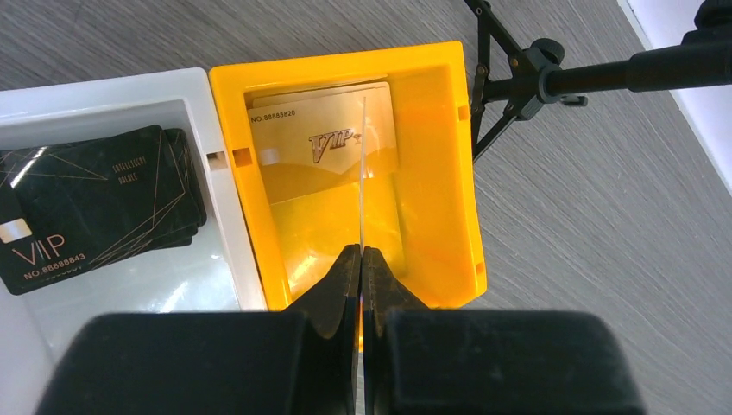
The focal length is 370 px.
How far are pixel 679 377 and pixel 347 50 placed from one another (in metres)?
0.620

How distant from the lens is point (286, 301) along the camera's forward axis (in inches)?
6.60

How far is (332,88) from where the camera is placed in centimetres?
22.0

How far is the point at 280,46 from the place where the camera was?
0.726 ft

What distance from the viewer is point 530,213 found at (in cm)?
33.4

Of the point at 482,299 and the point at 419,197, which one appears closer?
the point at 419,197

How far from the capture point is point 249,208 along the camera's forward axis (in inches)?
6.06

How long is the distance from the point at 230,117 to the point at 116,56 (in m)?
0.098

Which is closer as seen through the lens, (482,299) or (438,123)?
(438,123)

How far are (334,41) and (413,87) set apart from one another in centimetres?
6.3

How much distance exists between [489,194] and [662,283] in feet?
1.016

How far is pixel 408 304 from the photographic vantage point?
89mm

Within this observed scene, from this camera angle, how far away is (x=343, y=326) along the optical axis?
7.3cm

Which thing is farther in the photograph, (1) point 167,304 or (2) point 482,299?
(2) point 482,299

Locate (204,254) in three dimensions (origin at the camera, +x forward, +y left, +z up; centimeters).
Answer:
(22.0, 9.6, -2.7)

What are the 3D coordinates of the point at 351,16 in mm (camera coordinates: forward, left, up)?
(236, 9, 122)

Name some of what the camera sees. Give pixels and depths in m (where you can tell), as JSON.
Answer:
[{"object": "orange bin", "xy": [450, 173], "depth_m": 0.205}, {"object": "white bin", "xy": [112, 96], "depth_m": 0.129}, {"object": "thin card", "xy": [361, 173]}, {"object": "gold card", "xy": [320, 130], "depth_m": 0.220}]

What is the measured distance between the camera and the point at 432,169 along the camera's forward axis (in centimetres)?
21.8
